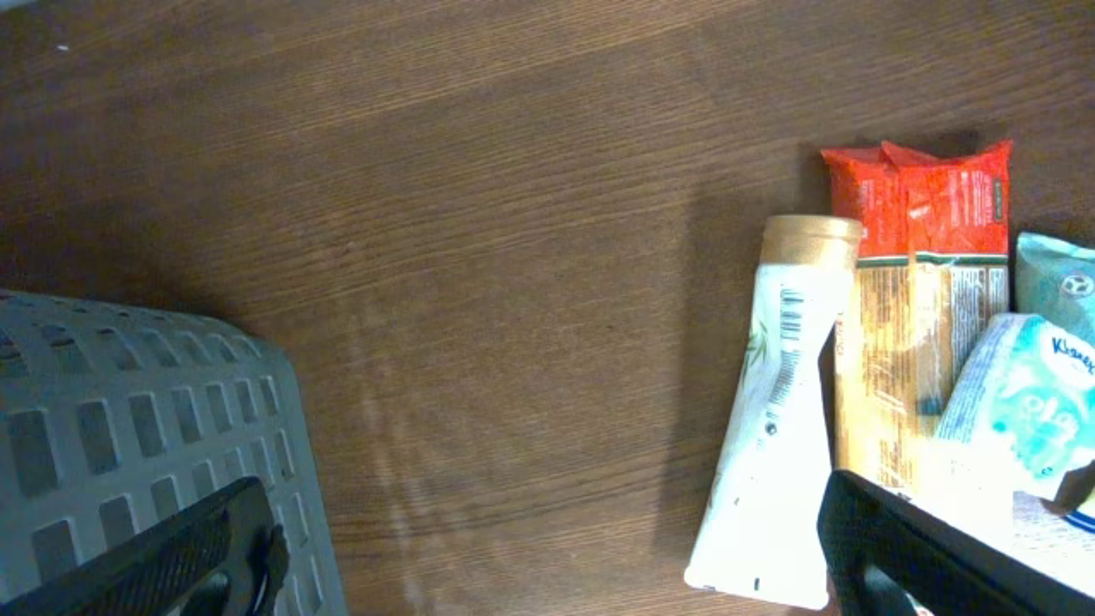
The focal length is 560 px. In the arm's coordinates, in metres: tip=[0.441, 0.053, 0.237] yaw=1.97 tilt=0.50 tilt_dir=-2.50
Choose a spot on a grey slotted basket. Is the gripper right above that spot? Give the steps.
Grey slotted basket: at (149, 399)
Spot straight below the gripper: (599, 375)
Offset right in the picture ≈ -0.174 m
Offset up in the picture ≈ 0.000 m
Picture right, in the arm's axes = (cos(yaw), sin(yaw)) = (cos(1.97), sin(1.97)) = (-0.389, 0.921)
Picture up, in the arm's axes = (-sin(yaw), cos(yaw)) = (-0.921, -0.389)
Move = offset right · picture right + offset up · picture up = -0.174 · (-0.389, 0.921) + 0.000 · (-0.921, -0.389) = (0.068, -0.160) m
Target = tip + move = (0.441, 0.053) + (0.068, -0.160) = (0.509, -0.107) m
Distance to move = √(0.068² + (-0.160)²) = 0.174 m
Lined up (within 0.02 m)? 0.174 ≥ 0.02, so no
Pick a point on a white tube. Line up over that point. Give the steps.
White tube: at (758, 562)
Spot straight below the gripper: (599, 375)
Offset right in the picture ≈ 0.090 m
Offset up in the picture ≈ -0.101 m
Picture right, in the arm's axes = (cos(yaw), sin(yaw)) = (cos(1.97), sin(1.97)) = (-0.389, 0.921)
Picture up, in the arm's axes = (-sin(yaw), cos(yaw)) = (-0.921, -0.389)
Move = offset right · picture right + offset up · picture up = 0.090 · (-0.389, 0.921) + (-0.101) · (-0.921, -0.389) = (0.058, 0.122) m
Target = tip + move = (0.441, 0.053) + (0.058, 0.122) = (0.499, 0.175) m
Distance to move = √(0.058² + 0.122²) = 0.135 m
Lined up before the move (within 0.02 m)? 0.135 ≥ 0.02, so no
